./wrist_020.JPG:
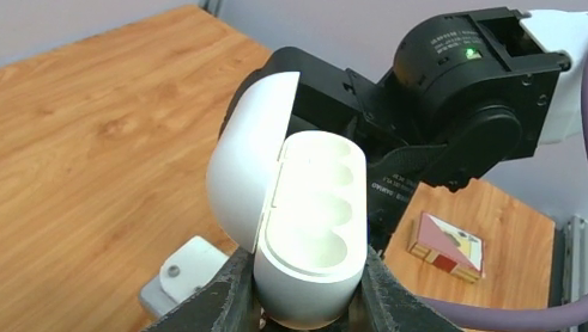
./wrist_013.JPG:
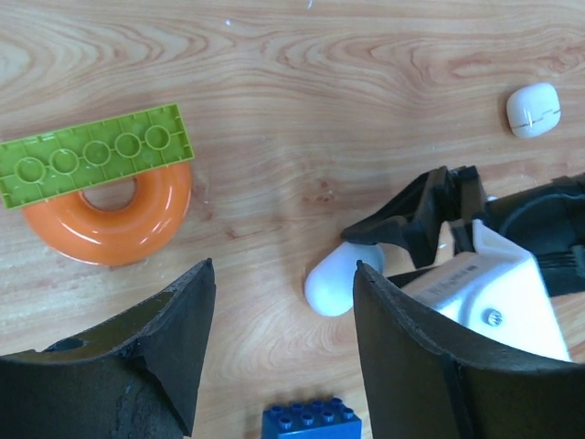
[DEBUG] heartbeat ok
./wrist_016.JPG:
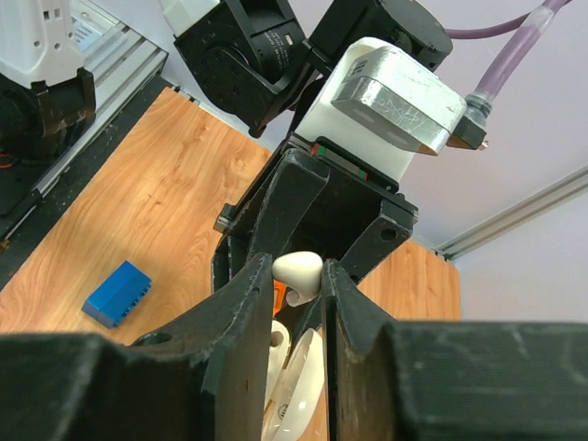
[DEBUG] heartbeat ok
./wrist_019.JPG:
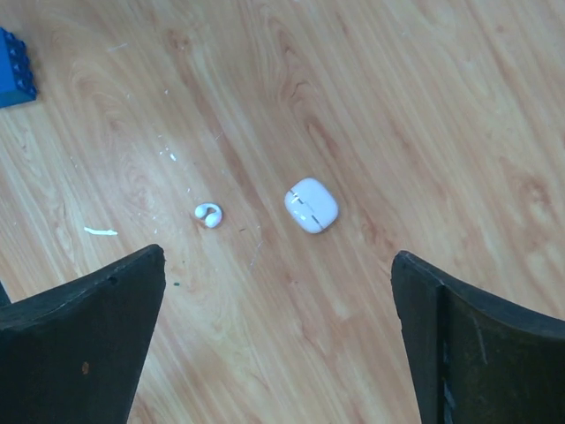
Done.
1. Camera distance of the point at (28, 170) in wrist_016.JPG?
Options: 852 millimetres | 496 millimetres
496 millimetres
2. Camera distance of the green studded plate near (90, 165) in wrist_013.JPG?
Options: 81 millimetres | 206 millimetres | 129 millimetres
206 millimetres
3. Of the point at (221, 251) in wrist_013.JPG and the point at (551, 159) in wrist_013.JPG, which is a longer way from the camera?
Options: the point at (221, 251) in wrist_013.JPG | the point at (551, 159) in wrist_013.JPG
the point at (551, 159) in wrist_013.JPG
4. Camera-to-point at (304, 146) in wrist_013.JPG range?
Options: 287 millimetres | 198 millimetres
287 millimetres
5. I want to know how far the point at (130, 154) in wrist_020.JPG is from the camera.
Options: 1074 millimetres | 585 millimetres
585 millimetres
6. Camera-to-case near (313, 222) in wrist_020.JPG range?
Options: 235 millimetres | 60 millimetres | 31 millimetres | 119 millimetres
119 millimetres
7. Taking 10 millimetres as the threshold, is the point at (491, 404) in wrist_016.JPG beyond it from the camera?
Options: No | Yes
Yes
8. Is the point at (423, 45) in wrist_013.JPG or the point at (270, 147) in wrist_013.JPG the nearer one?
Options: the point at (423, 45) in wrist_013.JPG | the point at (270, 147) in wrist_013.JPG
the point at (270, 147) in wrist_013.JPG
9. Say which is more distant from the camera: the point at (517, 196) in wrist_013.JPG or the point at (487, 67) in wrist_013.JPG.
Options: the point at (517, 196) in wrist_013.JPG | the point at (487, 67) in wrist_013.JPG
the point at (487, 67) in wrist_013.JPG
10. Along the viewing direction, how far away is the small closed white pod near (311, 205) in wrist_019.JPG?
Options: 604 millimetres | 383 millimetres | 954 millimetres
383 millimetres
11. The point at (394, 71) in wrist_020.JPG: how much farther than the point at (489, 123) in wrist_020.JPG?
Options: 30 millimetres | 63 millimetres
63 millimetres
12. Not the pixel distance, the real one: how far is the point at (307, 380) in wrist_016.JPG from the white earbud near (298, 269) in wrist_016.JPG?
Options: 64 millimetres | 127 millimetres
64 millimetres
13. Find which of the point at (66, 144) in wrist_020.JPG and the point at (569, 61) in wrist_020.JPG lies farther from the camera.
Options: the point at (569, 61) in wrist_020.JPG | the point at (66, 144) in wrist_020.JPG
the point at (66, 144) in wrist_020.JPG
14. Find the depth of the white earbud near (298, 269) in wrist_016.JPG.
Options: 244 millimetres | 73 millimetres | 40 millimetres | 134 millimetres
134 millimetres
